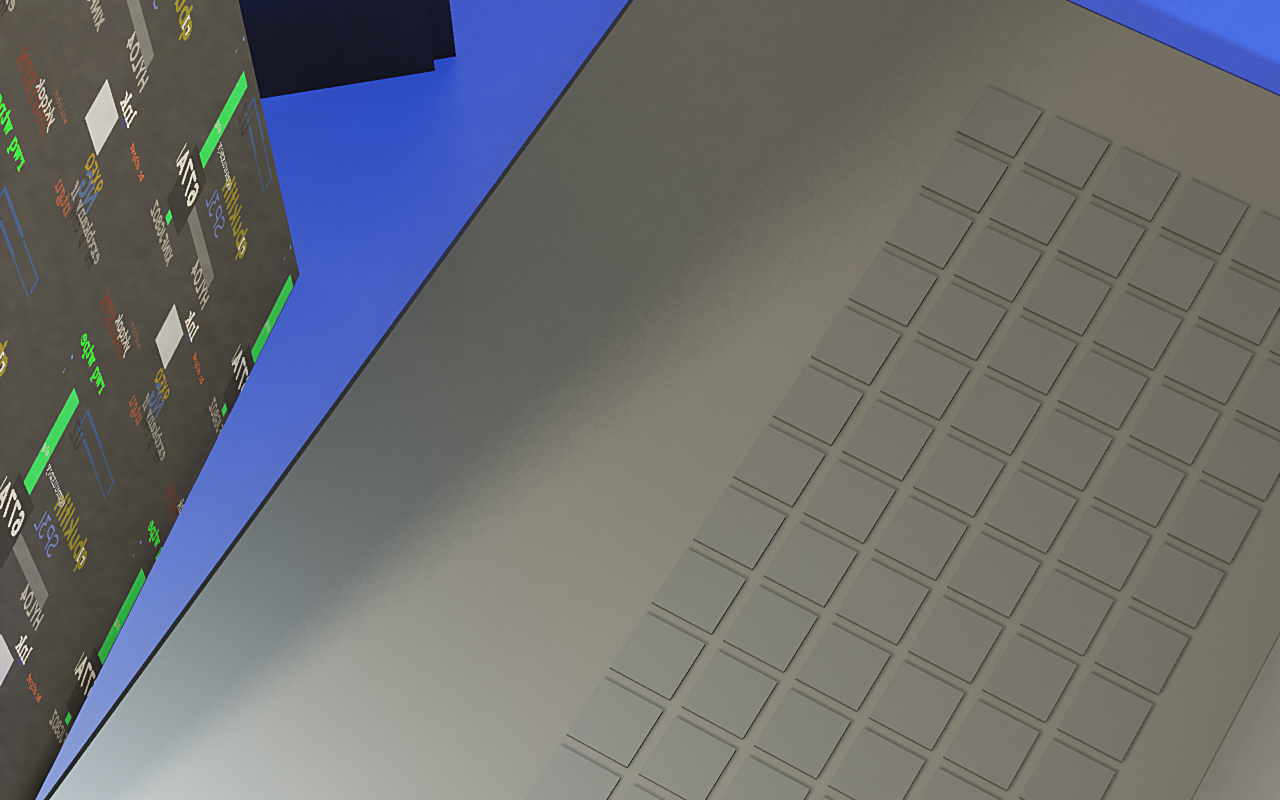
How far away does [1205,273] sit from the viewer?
28.19 inches

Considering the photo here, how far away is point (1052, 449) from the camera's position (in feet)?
2.273

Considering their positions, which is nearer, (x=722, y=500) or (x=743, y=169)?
(x=722, y=500)

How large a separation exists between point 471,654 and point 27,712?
100mm

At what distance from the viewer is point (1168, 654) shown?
2.187ft

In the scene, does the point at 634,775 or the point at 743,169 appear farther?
the point at 743,169

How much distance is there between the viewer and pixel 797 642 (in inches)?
26.35

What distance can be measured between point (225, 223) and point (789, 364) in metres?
0.140

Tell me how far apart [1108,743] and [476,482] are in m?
0.159

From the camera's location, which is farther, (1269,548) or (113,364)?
(1269,548)

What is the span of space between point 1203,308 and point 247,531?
0.237 metres

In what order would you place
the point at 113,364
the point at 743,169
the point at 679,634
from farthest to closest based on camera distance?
the point at 743,169 > the point at 679,634 > the point at 113,364

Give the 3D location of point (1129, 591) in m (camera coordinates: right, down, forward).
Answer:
(0.113, 0.044, 0.675)

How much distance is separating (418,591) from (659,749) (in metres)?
0.069

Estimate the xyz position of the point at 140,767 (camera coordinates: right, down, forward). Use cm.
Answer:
(-11.3, 8.3, 65.8)

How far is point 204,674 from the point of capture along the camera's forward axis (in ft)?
2.194

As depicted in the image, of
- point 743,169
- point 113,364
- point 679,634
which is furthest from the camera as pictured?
point 743,169

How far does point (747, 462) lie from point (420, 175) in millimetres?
123

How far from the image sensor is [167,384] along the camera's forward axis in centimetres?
66.6

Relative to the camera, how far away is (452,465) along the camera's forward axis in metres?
0.694

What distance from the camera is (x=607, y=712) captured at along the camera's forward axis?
0.662 meters

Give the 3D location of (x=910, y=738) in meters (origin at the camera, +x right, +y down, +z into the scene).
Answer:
(0.061, 0.076, 0.657)

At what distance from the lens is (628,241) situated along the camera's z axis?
2.376ft
